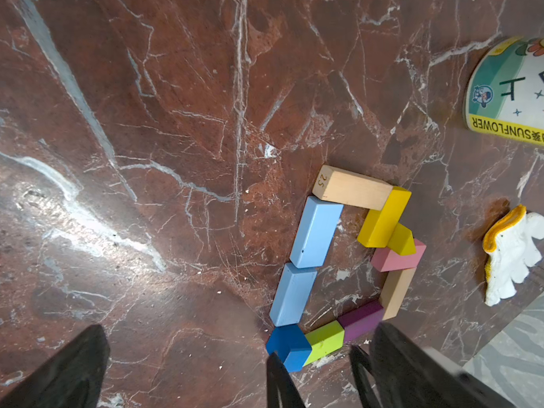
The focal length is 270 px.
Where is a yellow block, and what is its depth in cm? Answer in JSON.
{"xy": [382, 220], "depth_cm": 25.7}
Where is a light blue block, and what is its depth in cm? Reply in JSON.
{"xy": [321, 213], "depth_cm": 22.3}
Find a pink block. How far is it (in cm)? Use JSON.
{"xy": [387, 261], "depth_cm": 28.7}
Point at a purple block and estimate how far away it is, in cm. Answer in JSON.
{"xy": [358, 322], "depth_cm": 31.7}
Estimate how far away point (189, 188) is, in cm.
18.6
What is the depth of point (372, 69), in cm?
20.3
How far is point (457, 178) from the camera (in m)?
0.302
